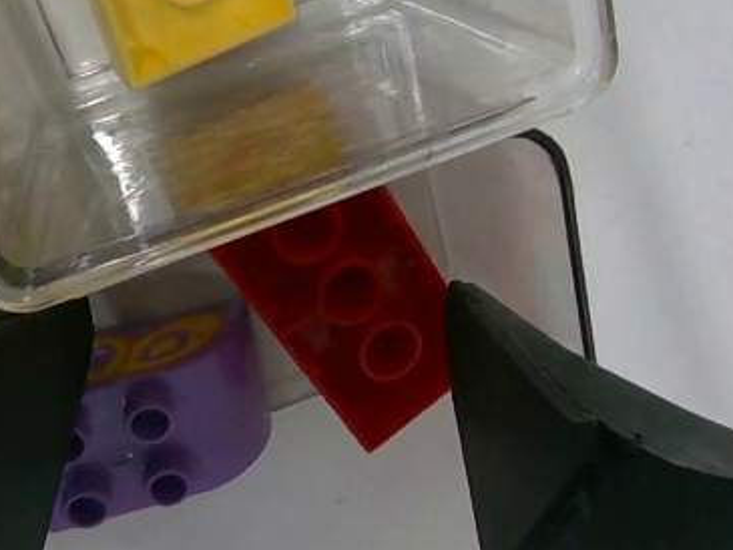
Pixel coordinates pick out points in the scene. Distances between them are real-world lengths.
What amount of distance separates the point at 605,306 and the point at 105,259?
0.143 metres

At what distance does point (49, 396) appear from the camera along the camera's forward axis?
119mm

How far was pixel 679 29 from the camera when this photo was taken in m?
0.171

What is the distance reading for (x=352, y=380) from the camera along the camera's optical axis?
148 mm

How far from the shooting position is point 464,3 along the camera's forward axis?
0.154m

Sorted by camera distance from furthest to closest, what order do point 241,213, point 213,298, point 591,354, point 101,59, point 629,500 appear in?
point 591,354
point 213,298
point 101,59
point 241,213
point 629,500

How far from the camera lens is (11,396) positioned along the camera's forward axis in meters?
0.104

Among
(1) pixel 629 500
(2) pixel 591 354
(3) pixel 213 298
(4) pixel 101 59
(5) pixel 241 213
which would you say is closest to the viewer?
(1) pixel 629 500

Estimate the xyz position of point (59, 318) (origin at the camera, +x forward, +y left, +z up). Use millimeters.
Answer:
(123, 49, -7)

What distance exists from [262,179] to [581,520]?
0.052m

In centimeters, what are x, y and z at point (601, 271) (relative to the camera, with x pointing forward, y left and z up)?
(19.5, -5.6, 0.1)

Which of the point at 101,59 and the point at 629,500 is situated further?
the point at 101,59

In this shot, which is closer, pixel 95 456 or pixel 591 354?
pixel 95 456

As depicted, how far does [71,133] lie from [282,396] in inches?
3.15

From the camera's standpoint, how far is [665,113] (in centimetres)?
17.9

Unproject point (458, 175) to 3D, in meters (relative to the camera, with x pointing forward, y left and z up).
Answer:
(0.171, -0.020, 0.022)

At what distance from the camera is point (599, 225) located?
0.618 feet

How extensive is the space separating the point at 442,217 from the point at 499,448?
74 millimetres

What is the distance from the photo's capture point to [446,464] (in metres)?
0.209

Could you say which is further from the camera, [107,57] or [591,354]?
[591,354]

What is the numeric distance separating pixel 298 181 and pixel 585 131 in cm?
10.0

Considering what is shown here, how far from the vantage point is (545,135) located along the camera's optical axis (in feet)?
0.568

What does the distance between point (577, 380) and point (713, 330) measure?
0.133 meters
